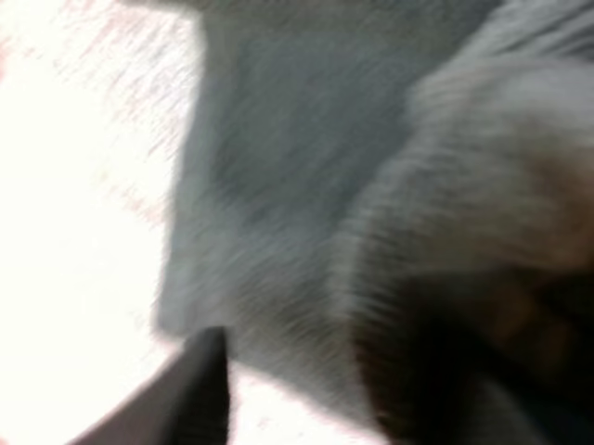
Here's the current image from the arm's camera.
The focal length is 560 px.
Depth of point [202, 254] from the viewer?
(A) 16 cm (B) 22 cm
(A)
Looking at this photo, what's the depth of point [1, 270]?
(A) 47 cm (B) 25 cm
(B)
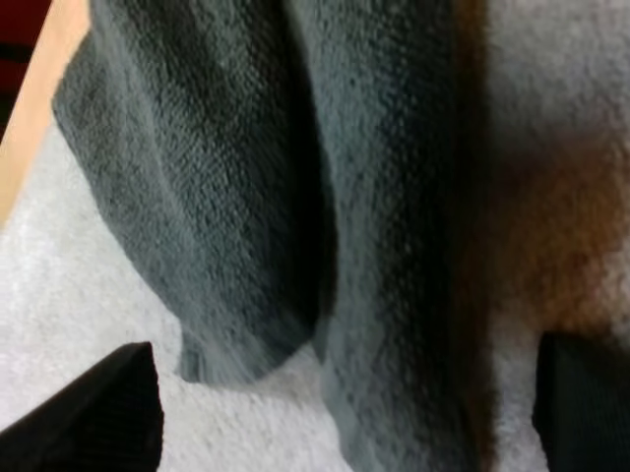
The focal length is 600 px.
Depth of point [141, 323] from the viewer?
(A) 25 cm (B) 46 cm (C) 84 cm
(A)
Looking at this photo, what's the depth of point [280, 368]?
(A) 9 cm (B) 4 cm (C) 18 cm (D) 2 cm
(C)
